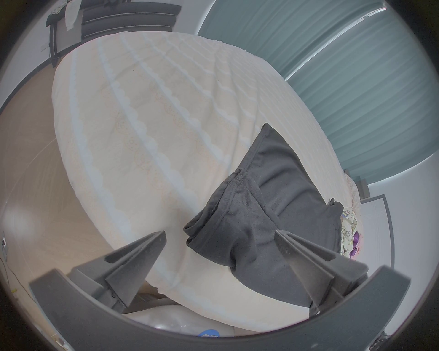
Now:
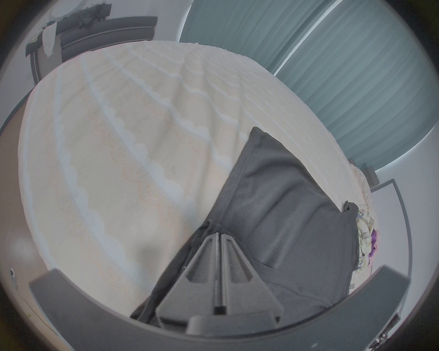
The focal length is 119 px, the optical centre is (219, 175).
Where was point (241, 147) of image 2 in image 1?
[255, 135]
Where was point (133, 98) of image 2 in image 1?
[182, 84]
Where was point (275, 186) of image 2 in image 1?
[276, 164]
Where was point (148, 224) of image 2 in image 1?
[201, 167]
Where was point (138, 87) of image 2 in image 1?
[184, 76]
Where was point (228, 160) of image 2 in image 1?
[247, 141]
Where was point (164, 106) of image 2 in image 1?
[207, 96]
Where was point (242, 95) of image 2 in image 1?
[258, 97]
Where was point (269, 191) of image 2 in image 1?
[272, 166]
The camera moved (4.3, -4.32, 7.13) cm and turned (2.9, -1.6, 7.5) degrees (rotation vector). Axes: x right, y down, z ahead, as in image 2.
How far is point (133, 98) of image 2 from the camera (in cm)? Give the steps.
Same point in image 1: (182, 84)
Lens distortion: too large to triangulate
Depth by eye ≈ 13.9 cm
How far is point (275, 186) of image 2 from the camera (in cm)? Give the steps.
Same point in image 1: (276, 164)
Lens distortion: too large to triangulate
Depth by eye ≈ 16.7 cm
